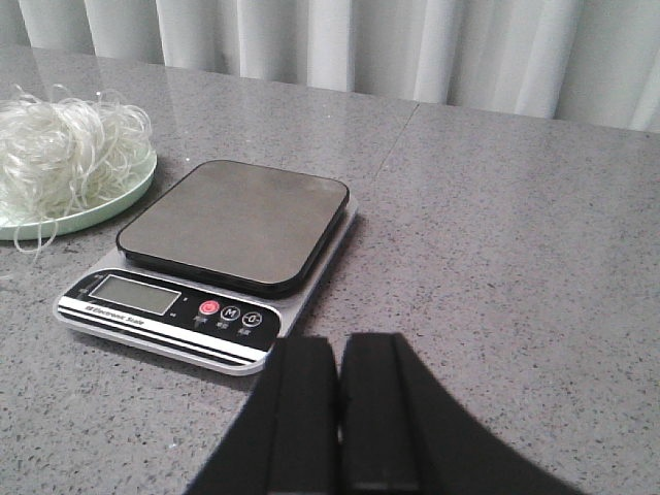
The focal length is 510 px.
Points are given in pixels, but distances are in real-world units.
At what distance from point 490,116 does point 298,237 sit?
39.9cm

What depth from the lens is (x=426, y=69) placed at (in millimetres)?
666

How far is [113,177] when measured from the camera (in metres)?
0.438

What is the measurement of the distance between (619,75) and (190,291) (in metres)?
0.573

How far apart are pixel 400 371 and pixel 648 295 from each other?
13.64 inches

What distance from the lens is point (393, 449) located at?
7.8 centimetres

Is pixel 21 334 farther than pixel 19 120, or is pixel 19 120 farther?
pixel 19 120

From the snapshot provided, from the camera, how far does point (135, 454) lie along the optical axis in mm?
258

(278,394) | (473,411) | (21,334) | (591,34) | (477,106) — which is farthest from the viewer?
(477,106)

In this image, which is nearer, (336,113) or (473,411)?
(473,411)

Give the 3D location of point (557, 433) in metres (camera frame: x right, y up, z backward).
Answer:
(0.123, -0.105, -0.273)

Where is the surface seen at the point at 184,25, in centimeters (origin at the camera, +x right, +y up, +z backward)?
(-20.8, 30.7, -74.7)

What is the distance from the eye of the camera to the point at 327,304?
0.351 metres

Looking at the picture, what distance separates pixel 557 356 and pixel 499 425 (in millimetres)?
70

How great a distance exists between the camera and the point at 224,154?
542mm

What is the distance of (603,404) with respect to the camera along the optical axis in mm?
288

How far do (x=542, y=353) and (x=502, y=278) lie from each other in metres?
0.073

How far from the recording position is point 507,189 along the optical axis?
492 millimetres

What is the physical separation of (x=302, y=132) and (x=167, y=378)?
365 mm

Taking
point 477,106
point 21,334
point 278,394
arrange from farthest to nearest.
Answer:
point 477,106, point 21,334, point 278,394

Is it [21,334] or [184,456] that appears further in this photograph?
[21,334]

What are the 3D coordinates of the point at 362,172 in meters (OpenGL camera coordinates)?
(0.036, 0.064, -0.514)

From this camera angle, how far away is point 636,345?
32.6 centimetres
